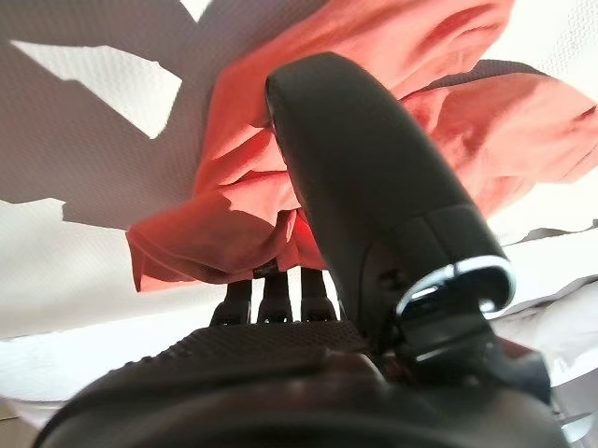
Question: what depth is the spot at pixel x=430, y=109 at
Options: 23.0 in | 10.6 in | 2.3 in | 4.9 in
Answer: 4.9 in

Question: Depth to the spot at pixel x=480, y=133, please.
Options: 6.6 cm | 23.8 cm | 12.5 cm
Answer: 12.5 cm

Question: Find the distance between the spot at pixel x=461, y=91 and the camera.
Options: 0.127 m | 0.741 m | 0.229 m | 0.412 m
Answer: 0.127 m

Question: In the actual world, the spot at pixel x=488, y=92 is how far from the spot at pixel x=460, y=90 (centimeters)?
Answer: 1.2 cm

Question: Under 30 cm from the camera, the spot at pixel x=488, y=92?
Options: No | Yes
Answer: Yes

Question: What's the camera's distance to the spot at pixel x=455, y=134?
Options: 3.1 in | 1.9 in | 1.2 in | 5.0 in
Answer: 5.0 in

